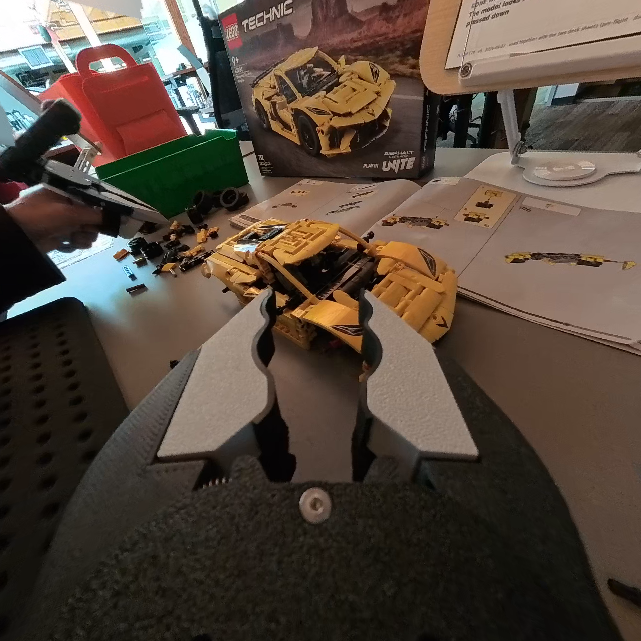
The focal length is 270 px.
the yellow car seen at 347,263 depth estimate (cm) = 24
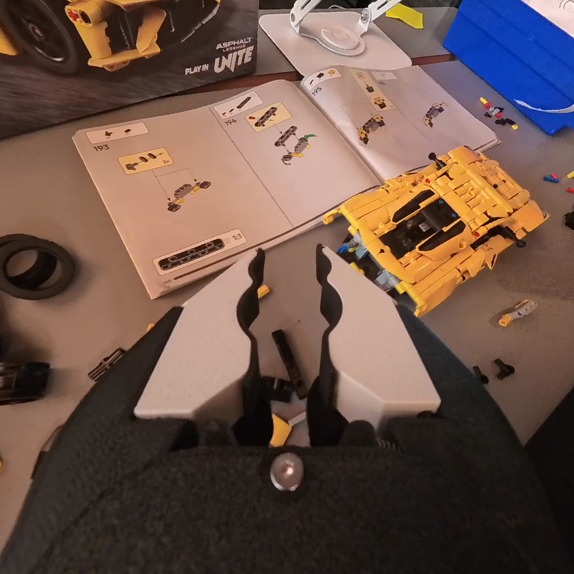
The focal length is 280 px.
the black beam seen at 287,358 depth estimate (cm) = 22
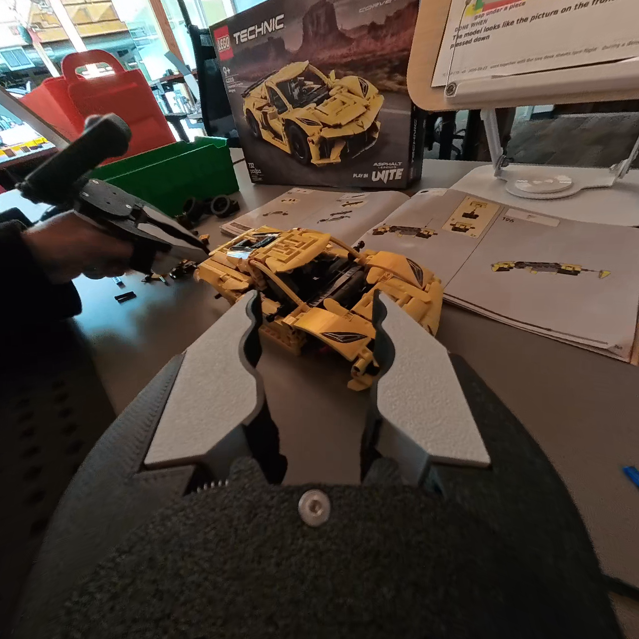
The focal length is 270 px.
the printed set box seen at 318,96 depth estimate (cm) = 45
